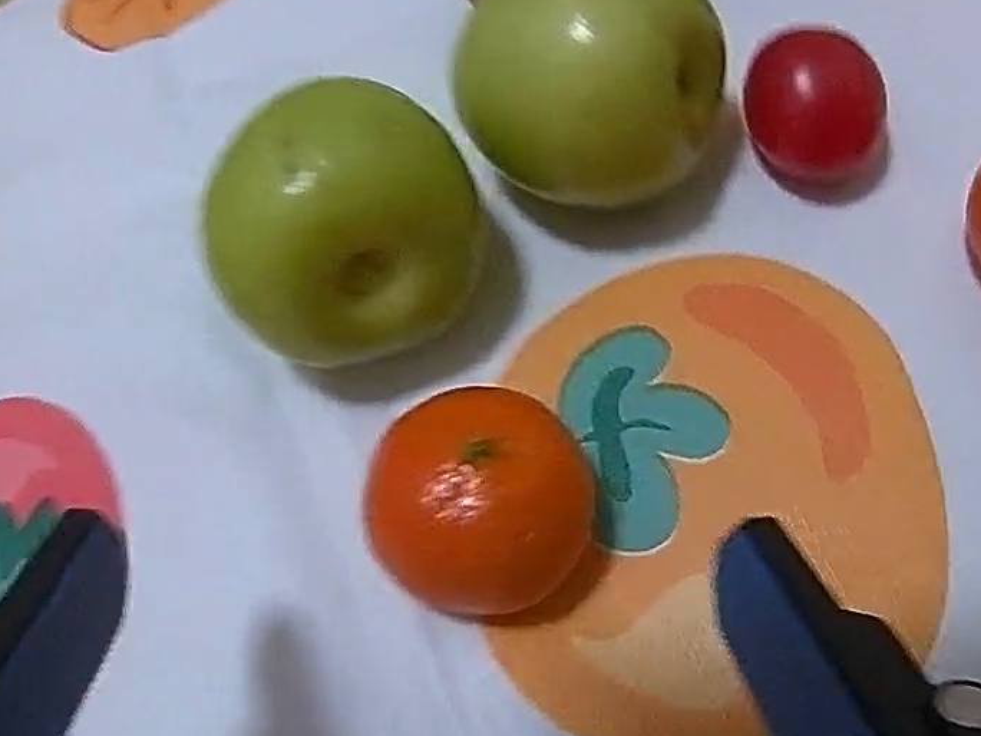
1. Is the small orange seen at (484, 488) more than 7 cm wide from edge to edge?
No.
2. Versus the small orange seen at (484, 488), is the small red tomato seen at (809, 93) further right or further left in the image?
Right.
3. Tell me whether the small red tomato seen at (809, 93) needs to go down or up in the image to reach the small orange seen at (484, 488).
Down.
